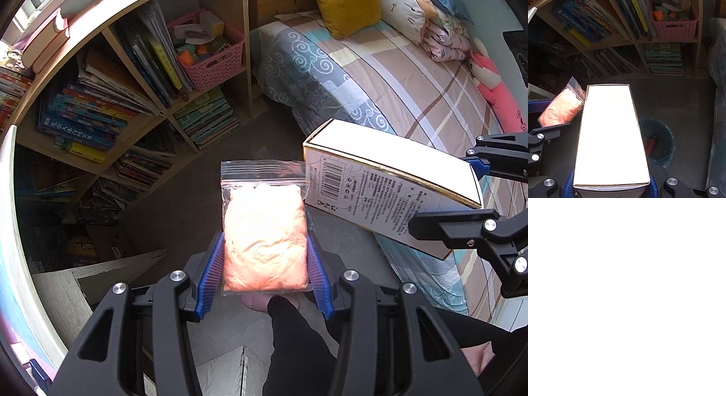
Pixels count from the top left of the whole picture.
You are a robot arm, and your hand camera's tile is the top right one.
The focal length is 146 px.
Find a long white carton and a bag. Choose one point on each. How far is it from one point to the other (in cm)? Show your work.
Long white carton: pixel (611, 135), depth ≈ 10.5 cm
Bag: pixel (563, 109), depth ≈ 16.8 cm
Offset across the image ≈ 6.1 cm
Depth offset = 16.8 − 10.5 = 6.3 cm
Total distance = √(offset across the image² + depth offset²) = √(6.1² + 6.3²) = 8.8 cm
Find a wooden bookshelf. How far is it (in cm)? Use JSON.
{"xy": [632, 42], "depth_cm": 58.1}
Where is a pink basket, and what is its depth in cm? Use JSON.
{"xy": [675, 26], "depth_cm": 40.6}
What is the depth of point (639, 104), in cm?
90.6
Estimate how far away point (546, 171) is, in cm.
107.3
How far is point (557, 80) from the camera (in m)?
0.843
